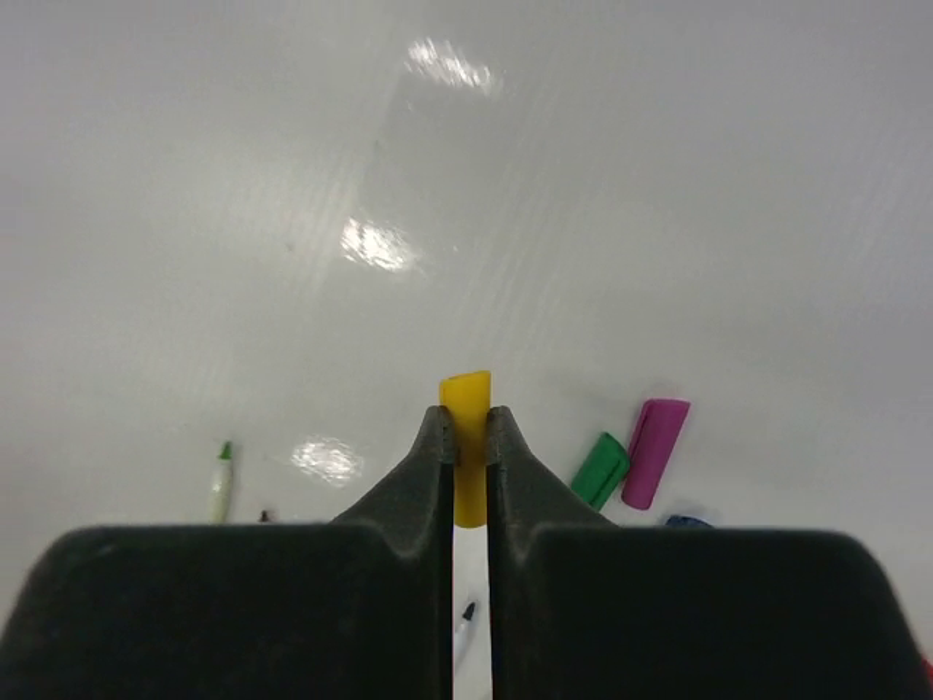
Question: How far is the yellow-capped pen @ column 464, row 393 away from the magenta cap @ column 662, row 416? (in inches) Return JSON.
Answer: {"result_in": 3.5}

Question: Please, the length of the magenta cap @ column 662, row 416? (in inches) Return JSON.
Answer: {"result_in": 1.6}

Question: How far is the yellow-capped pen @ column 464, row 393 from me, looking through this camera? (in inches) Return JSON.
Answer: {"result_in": 5.6}

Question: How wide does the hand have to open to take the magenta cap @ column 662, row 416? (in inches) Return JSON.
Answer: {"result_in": 0.6}

